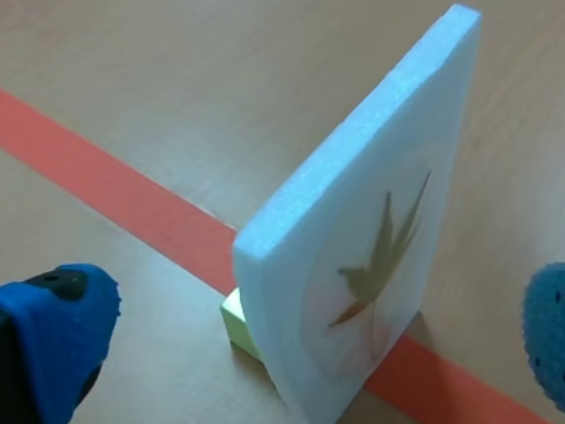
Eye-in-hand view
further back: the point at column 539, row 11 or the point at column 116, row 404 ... The point at column 539, row 11
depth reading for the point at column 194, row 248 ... 176 millimetres
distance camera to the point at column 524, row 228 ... 177 millimetres
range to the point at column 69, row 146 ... 202 millimetres
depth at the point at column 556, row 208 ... 181 millimetres
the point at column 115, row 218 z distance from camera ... 183 millimetres
